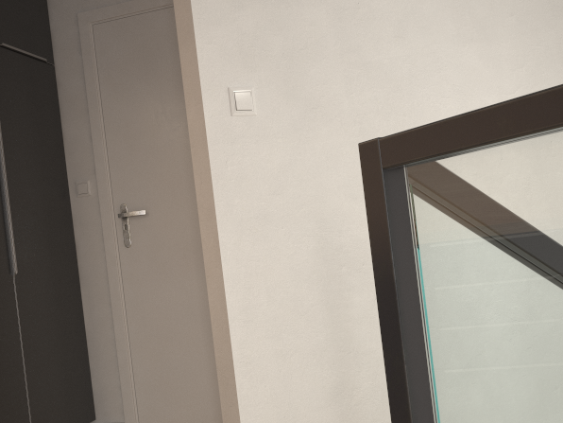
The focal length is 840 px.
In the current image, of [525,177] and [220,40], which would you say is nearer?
[525,177]

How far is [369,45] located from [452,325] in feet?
4.91

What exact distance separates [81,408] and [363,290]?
202 centimetres

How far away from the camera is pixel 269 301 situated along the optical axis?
233 cm

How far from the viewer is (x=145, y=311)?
13.2 ft

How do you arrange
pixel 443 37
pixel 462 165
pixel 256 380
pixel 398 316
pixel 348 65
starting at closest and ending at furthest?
pixel 462 165, pixel 398 316, pixel 256 380, pixel 348 65, pixel 443 37

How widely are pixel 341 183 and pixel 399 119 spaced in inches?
11.8

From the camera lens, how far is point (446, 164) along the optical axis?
1.25 m

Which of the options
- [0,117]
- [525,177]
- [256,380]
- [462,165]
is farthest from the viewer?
[0,117]

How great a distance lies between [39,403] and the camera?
359 centimetres

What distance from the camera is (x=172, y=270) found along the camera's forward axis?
3999 mm

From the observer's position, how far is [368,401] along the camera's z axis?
97.2 inches

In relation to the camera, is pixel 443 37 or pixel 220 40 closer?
pixel 220 40

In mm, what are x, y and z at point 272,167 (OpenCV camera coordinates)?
(-27, -125, 2382)

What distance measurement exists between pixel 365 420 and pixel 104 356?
198 centimetres

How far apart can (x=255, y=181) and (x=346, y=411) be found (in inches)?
28.1

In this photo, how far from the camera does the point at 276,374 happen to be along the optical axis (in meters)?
2.32

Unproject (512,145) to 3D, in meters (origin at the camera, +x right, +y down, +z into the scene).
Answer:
(0.30, -0.09, 1.14)

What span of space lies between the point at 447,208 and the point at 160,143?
291cm

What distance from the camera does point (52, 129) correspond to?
4051 millimetres

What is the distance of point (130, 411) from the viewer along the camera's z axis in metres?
4.03

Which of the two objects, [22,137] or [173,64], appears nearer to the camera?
[22,137]

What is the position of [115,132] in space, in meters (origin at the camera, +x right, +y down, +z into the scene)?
(-0.81, -0.39, 4.08)
